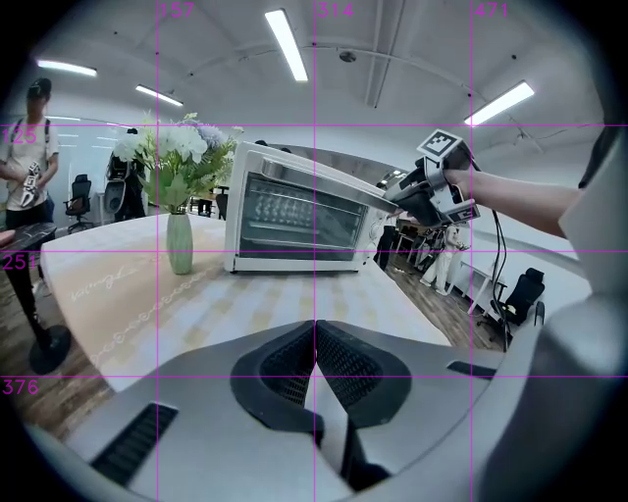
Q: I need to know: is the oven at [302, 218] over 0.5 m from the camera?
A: no
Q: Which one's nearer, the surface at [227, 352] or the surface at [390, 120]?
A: Closer: the surface at [227, 352]
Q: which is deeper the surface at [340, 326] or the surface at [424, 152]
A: I'd go with the surface at [424, 152].
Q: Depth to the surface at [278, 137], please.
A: It's 3.242 m away.
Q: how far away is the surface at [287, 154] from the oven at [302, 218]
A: My estimate is 0.141 m.
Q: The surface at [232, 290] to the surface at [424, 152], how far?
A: Somewhere around 0.450 m.
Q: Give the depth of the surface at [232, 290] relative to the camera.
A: The surface at [232, 290] sits about 0.273 m away.
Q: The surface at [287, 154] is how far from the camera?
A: 0.256 m or so.
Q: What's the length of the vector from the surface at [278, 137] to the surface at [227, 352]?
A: Around 4.448 m, point to point.
